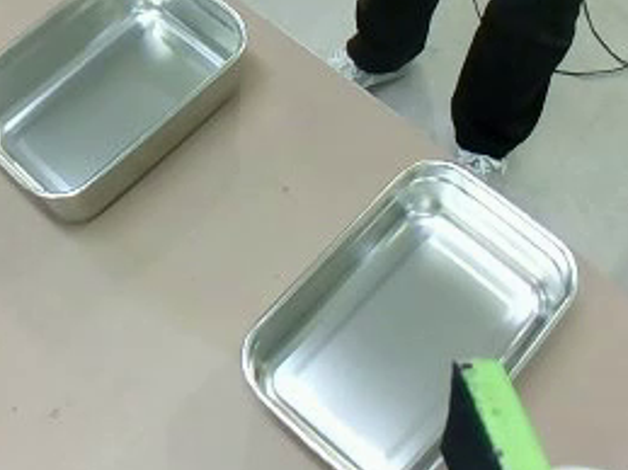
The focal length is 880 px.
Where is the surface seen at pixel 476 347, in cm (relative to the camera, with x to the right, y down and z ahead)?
(10.3, 7.1, 54.1)

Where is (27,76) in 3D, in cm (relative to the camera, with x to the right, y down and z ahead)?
(-20.2, -11.2, 58.9)

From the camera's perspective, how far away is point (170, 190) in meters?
0.58

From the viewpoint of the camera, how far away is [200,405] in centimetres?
52.1

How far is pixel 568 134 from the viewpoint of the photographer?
1.66m

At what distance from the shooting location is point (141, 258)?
1.838ft

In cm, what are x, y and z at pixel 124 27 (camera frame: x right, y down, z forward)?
(-14.0, -15.5, 62.9)

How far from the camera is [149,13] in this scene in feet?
2.06

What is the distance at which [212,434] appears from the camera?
0.51 m

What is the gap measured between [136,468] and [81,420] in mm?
46

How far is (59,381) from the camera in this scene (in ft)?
1.72

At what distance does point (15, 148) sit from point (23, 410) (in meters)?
0.19

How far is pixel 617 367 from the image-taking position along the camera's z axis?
0.54 meters

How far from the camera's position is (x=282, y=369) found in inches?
20.81

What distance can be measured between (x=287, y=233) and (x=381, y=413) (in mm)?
131
